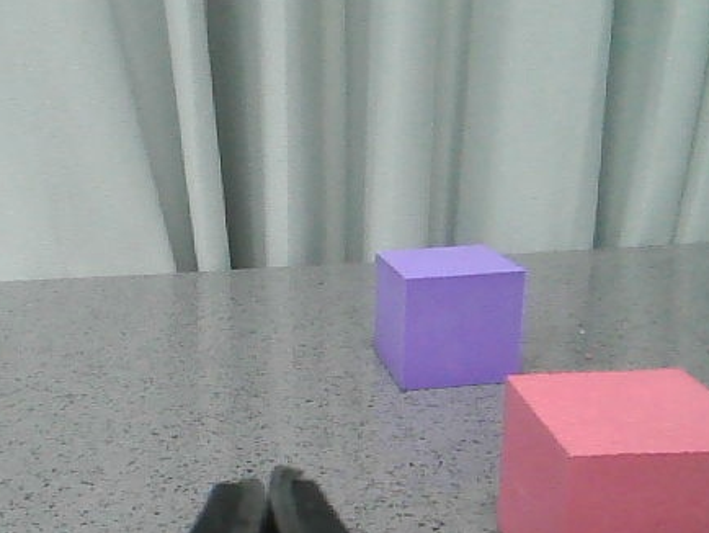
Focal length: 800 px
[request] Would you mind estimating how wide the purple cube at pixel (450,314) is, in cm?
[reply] 8.0
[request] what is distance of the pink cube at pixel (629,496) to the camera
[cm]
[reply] 22.3
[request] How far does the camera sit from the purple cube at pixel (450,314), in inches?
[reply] 15.7
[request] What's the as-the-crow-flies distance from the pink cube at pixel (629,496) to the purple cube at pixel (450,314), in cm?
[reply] 18.5
